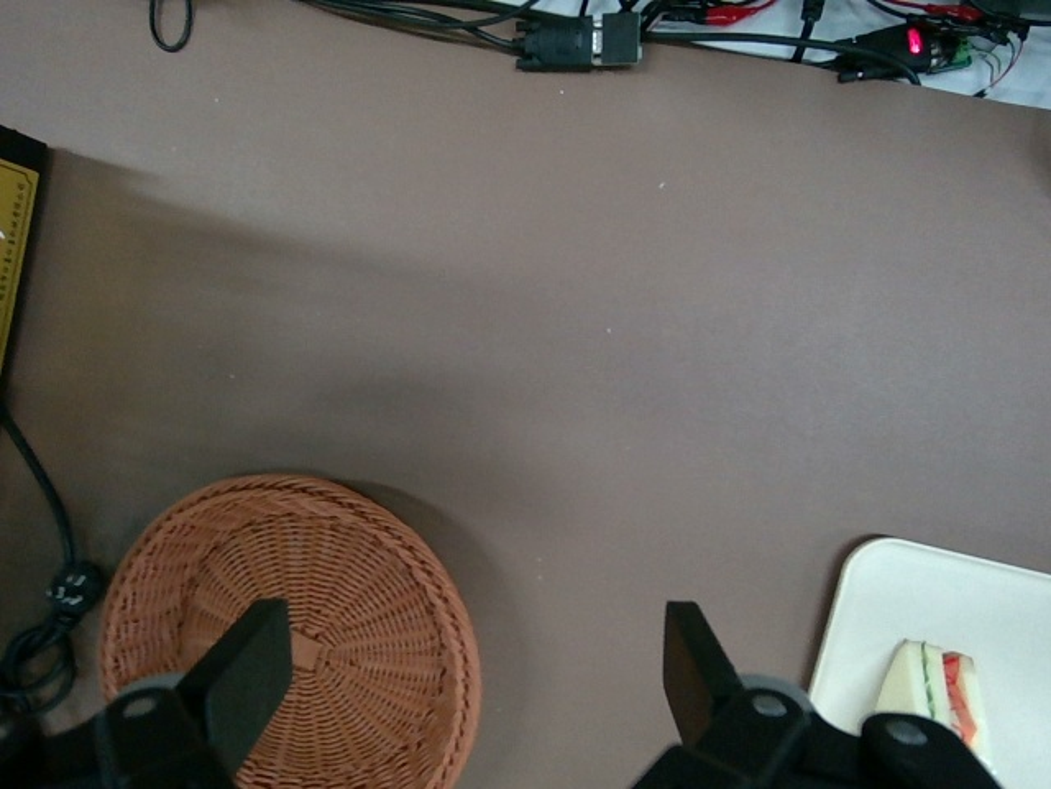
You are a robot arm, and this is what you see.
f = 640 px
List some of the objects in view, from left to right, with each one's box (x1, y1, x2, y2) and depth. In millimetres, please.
1. black power plug: [46, 561, 107, 620], 506 mm
2. brown wicker basket: [100, 475, 481, 789], 496 mm
3. black cable connector: [517, 13, 642, 72], 453 mm
4. white tray: [810, 539, 1051, 789], 467 mm
5. sandwich: [874, 641, 992, 771], 456 mm

